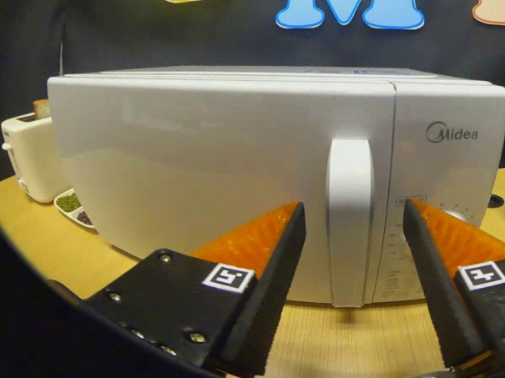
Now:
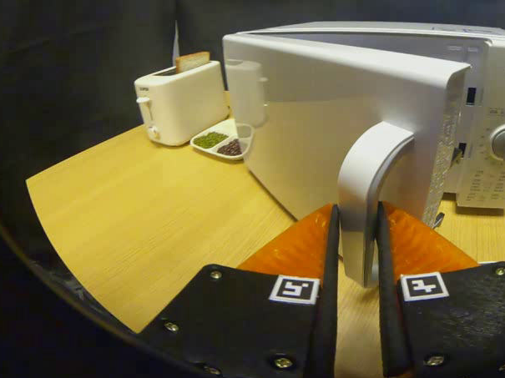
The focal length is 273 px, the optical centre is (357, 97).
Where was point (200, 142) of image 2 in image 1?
[63, 203]
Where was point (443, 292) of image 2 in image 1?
on the gripper
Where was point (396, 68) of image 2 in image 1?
moved
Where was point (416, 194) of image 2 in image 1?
moved
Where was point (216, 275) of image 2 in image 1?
on the gripper
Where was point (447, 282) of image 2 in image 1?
on the gripper
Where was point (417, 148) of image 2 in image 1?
moved
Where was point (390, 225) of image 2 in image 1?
on the gripper
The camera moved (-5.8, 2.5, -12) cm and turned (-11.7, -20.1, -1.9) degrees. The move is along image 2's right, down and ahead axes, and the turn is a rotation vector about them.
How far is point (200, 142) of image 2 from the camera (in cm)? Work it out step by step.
Same point in image 1: (63, 203)
Lens distortion: too large to triangulate
Estimated depth ≈ 49.5 cm
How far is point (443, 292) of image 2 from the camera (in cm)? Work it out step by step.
Same point in image 1: it moves with the camera, so can't triangulate
Estimated depth ≈ 5.9 cm
